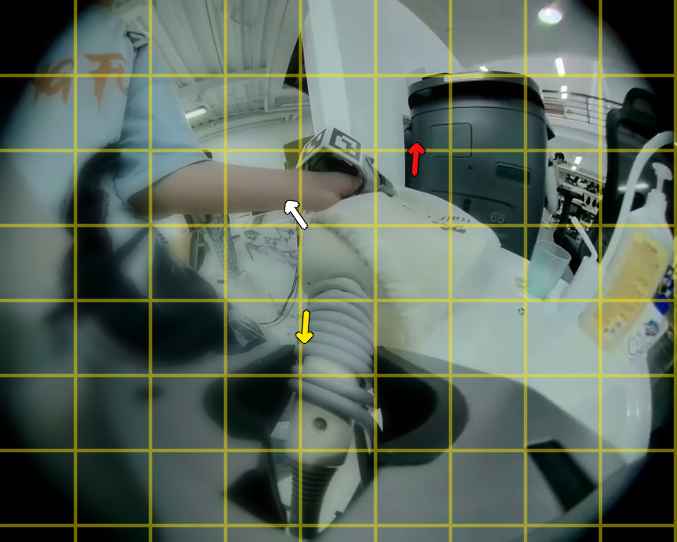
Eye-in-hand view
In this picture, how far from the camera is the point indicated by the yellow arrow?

Maybe 98 mm.

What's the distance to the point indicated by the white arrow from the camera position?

200 mm from the camera.

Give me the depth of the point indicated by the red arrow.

It's 529 mm away.

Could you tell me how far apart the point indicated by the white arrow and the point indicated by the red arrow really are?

The distance is about 667 mm.

